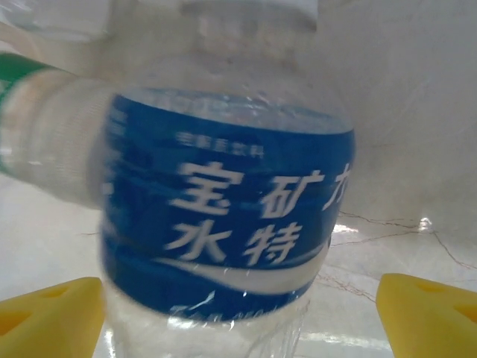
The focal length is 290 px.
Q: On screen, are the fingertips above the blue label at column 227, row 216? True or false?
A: False.
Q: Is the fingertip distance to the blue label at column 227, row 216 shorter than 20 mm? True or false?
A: False.
